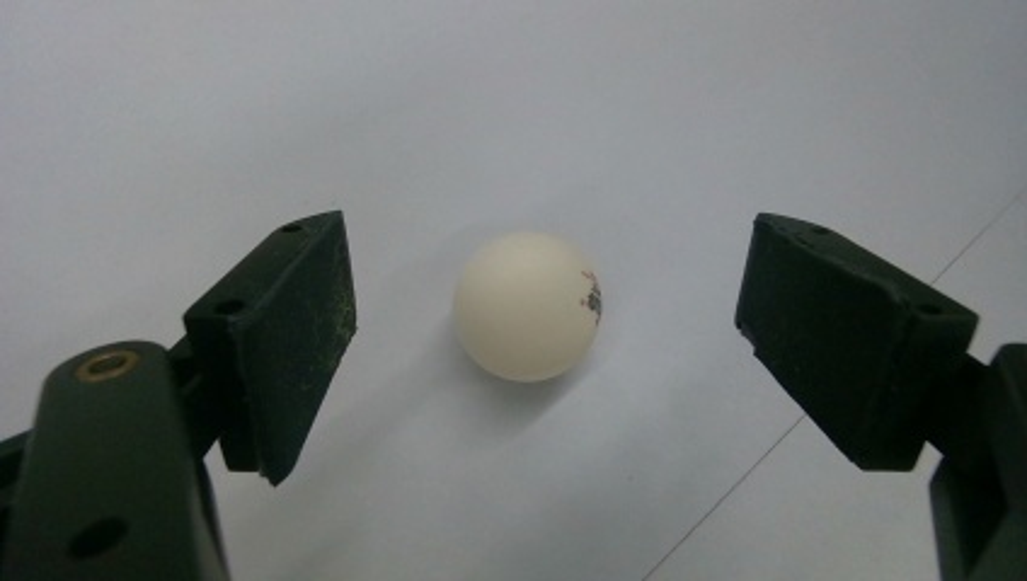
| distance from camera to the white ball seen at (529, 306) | 4.9 in |
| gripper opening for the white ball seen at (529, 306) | 1.4 in |
